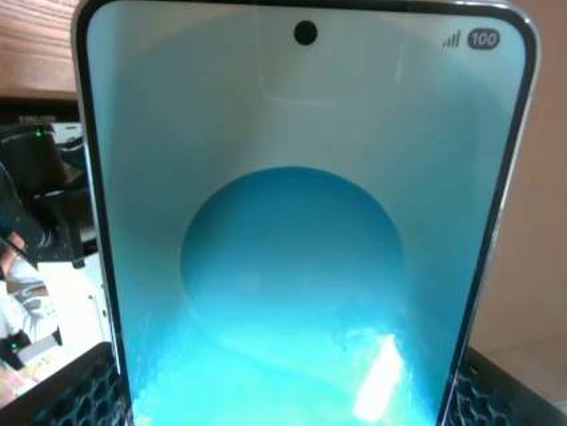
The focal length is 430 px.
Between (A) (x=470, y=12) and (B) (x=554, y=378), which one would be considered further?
(B) (x=554, y=378)

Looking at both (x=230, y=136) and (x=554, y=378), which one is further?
(x=554, y=378)

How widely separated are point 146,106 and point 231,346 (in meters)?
0.048

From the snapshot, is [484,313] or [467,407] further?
[484,313]

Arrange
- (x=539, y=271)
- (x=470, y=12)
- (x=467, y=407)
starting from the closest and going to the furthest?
(x=470, y=12) → (x=467, y=407) → (x=539, y=271)

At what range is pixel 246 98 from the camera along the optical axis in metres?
0.068

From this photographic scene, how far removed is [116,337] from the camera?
0.084 metres

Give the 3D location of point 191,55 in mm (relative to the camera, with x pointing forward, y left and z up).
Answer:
(65, 14, 24)

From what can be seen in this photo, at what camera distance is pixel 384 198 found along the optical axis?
73 millimetres

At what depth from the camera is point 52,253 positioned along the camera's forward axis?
42.2 centimetres

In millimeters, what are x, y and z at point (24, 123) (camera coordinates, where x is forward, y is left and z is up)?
(425, 254, 88)

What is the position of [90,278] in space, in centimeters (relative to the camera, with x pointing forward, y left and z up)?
(43.1, 19.2, -6.5)

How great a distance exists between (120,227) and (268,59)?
3.8cm

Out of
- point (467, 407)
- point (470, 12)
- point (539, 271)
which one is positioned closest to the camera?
point (470, 12)

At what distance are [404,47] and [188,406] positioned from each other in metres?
0.080

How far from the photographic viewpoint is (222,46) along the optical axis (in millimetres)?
65

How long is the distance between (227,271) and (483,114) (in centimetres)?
5.1

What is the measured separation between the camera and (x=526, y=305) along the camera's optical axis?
83.5cm

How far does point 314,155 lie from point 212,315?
0.036 m

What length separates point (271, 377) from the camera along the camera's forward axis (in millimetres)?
88

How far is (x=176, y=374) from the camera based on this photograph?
0.088 metres

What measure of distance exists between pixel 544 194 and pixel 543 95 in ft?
0.580

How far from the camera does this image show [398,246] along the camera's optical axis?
77 millimetres
